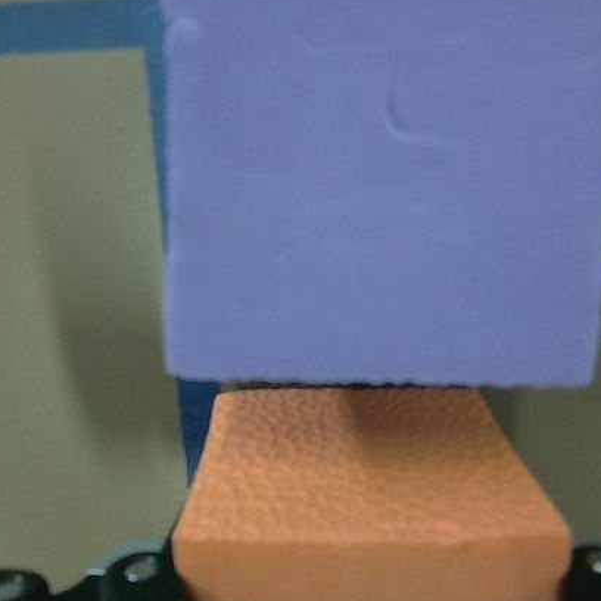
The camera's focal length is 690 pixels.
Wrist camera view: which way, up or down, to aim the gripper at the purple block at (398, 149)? Up
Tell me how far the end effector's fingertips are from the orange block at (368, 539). 6.3 cm
